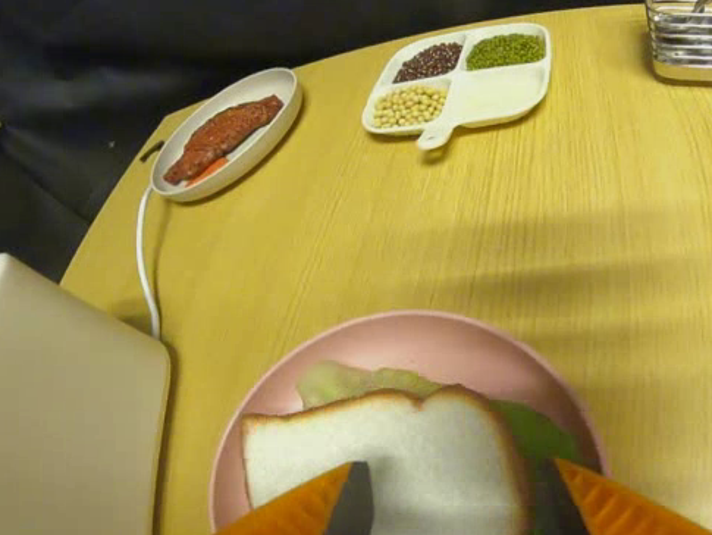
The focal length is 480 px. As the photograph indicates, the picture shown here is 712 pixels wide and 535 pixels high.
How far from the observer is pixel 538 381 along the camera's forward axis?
0.190 metres

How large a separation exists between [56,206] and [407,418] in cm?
99.4

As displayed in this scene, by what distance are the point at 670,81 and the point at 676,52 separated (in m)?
0.032

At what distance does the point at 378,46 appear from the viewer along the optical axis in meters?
0.534

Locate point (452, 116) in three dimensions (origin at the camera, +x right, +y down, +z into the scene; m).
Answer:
(0.070, -0.132, 0.345)

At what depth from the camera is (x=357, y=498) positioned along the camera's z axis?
0.133 meters

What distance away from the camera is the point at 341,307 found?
0.297 m

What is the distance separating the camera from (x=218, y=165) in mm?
500

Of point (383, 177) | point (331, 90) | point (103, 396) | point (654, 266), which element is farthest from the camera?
point (331, 90)

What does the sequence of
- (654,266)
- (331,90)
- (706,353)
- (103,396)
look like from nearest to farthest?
(706,353) → (654,266) → (103,396) → (331,90)

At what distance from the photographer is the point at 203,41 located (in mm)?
621

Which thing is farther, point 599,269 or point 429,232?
point 429,232

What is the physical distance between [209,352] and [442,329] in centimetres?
18.4

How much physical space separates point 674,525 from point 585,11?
533 millimetres

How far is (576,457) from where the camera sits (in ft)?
0.528

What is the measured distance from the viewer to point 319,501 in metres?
0.124

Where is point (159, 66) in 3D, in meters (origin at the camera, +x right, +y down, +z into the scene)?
(-0.339, -0.368, 0.681)

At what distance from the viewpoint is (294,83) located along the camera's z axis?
489 mm

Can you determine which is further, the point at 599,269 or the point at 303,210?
the point at 303,210

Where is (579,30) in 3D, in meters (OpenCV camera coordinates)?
(0.205, -0.274, 0.384)

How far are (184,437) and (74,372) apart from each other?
90mm

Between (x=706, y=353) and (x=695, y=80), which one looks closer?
(x=706, y=353)

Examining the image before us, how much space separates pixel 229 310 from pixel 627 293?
0.268 metres
